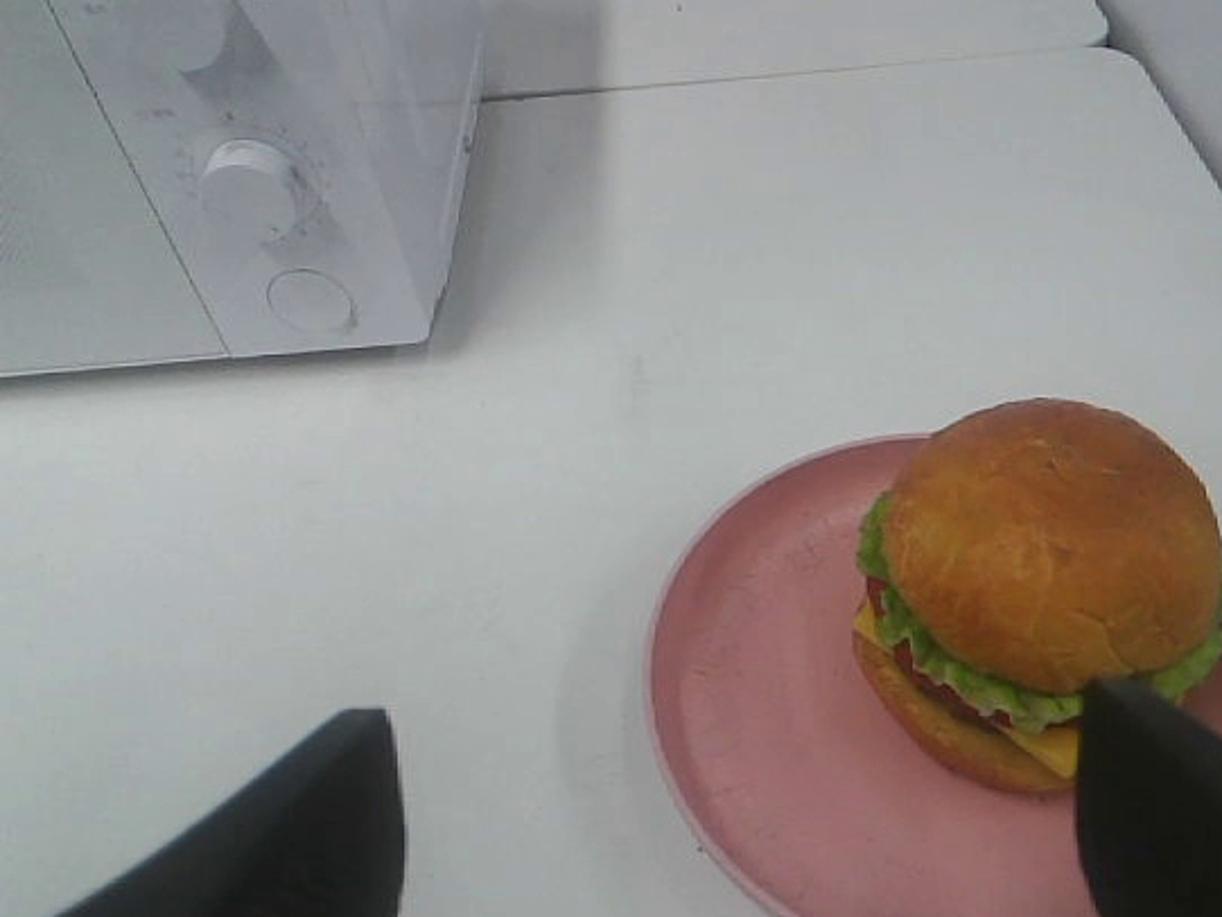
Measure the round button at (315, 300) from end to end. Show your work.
Real span ≈ 3.5 cm
Edge pixels: (269, 300), (351, 300)
Span in pixels = 351 - 269 = 82 px
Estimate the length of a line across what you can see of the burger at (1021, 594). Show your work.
Real span ≈ 12.1 cm
Edge pixels: (884, 704), (1184, 465)
Span in pixels = √((1184 - 884)² + (704 - 465)²) = 384 px
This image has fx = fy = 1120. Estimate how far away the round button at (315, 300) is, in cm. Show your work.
Depth = focal length × real span / span in pixels = 1120 × 3.5 / 82 = 47.8 cm
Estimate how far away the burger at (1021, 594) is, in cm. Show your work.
Depth = focal length × real span / span in pixels = 1120 × 12.1 / 384 = 35.3 cm
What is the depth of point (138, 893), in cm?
8.2
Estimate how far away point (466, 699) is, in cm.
41.5
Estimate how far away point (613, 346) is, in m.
0.542
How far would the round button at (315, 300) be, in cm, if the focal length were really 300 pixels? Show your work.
Depth = focal length × real span / span in pixels = 300 × 3.5 / 82 = 12.8 cm
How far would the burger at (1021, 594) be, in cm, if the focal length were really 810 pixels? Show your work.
Depth = focal length × real span / span in pixels = 810 × 12.1 / 384 = 25.5 cm
